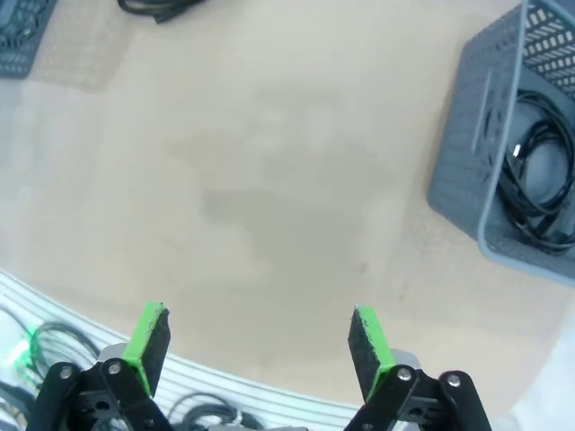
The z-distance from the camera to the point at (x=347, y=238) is 33.3 centimeters.
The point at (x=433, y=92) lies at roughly 29.4 centimeters from the camera.
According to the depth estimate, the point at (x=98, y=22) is 28.1 centimeters from the camera.
